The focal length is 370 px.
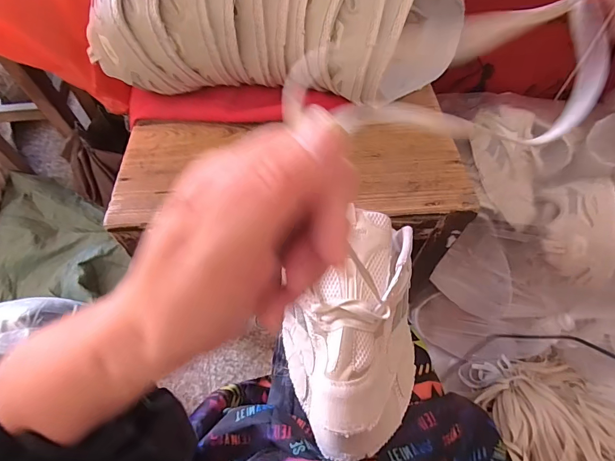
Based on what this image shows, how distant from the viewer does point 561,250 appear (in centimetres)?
52.6

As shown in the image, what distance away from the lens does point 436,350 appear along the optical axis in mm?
758

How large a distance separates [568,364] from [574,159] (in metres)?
0.44

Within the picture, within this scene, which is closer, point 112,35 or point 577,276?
point 112,35

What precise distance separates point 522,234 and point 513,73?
361 millimetres

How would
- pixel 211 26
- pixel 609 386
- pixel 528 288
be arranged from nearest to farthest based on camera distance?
pixel 211 26, pixel 528 288, pixel 609 386

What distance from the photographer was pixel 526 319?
2.099 ft

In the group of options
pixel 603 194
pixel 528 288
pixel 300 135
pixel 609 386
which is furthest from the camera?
pixel 609 386

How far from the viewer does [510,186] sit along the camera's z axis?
0.55 metres

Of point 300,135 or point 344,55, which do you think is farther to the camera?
point 344,55

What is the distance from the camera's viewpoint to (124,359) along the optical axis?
0.485 ft

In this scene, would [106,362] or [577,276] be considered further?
[577,276]

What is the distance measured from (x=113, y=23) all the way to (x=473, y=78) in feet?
2.11

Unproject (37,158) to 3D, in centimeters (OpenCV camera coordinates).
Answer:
(-73.1, -19.6, 102.0)

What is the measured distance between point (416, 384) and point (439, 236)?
0.636 feet

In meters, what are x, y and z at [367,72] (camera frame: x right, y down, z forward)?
(0.069, -0.178, 0.415)

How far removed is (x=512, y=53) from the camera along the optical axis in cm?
69.7

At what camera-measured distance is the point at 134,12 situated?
398mm

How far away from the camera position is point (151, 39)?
40.7cm

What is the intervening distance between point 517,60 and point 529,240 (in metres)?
0.38

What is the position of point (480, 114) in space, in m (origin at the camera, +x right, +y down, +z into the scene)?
(0.281, -0.186, 0.590)

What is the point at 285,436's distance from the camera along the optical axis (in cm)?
33.5

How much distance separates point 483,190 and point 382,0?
1.053ft
